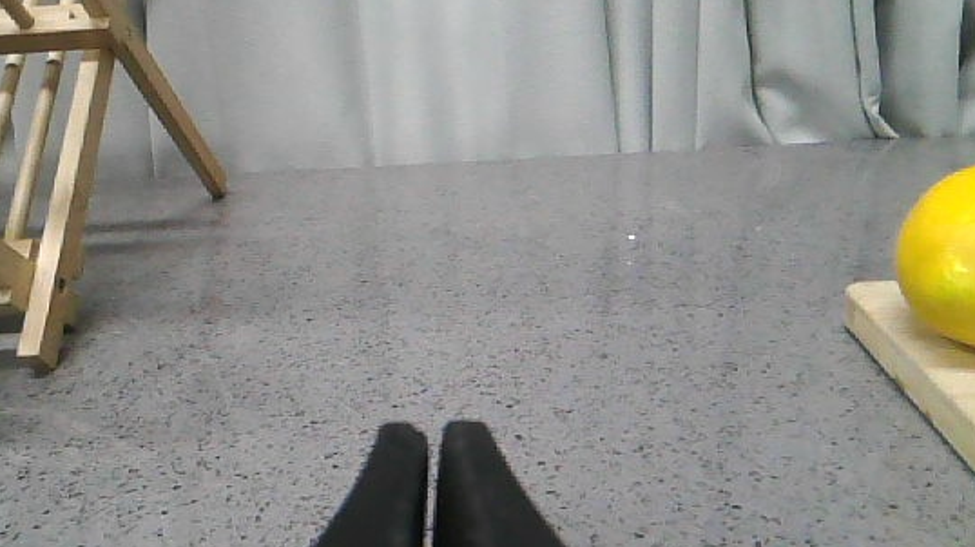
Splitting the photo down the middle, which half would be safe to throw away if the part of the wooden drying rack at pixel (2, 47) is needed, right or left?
Right

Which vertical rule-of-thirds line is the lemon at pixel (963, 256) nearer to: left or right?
Right

